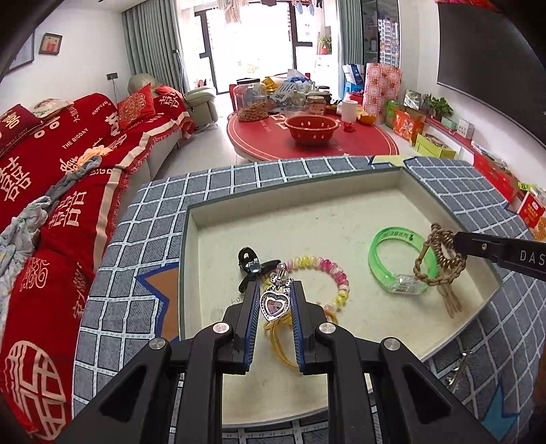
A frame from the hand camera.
Is distance camera to point (301, 192) smaller than 400 millimetres? Write 1 for yes and 0 for no.
1

Can you tell how far point (233, 335) is from the camera? Use mm. Just the number.
74

What's the camera depth reading for point (347, 120)? Use mm. Just the number.
830

How far away from the viewer does point (180, 84) sit? Use mm. Just the number.
2172

